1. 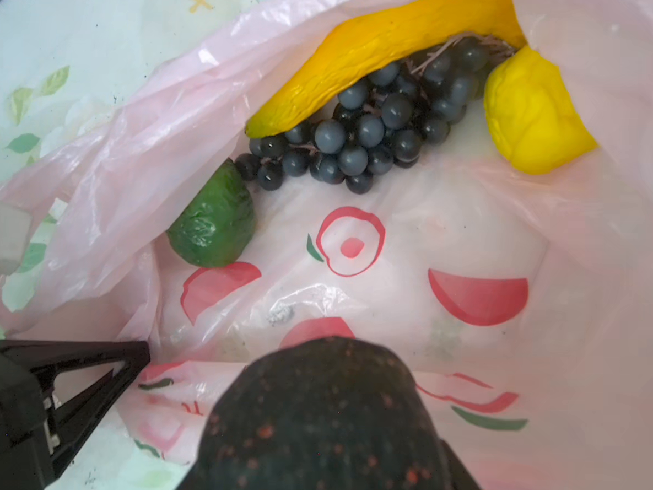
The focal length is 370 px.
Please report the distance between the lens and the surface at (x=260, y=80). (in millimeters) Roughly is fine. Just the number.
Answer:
165
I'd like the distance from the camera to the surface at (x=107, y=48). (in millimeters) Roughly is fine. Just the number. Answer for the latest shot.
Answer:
305
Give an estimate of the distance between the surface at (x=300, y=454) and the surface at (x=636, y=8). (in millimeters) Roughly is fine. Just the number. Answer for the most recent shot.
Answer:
145
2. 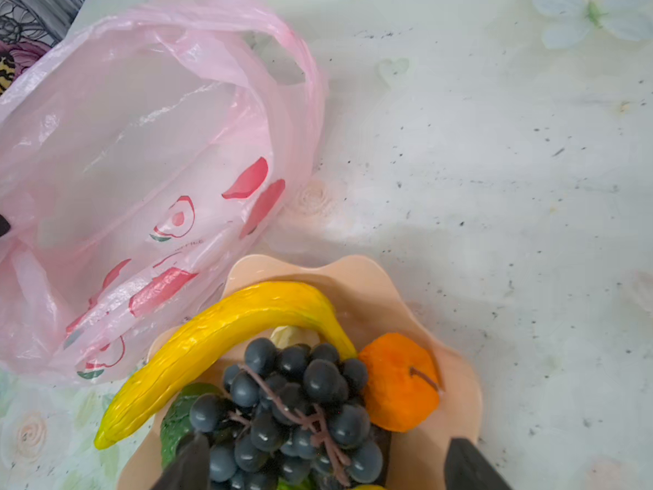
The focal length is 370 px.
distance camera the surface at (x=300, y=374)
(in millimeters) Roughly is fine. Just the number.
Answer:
199
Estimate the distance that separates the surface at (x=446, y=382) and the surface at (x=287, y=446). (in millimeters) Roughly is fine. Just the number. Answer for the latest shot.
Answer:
103
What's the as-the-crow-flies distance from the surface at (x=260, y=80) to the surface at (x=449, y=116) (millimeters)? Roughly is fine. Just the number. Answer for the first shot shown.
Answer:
121
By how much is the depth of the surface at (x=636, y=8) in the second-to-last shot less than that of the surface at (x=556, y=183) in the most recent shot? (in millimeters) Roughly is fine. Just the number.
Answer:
194
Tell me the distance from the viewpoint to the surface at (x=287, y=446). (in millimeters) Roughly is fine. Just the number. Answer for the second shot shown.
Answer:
191
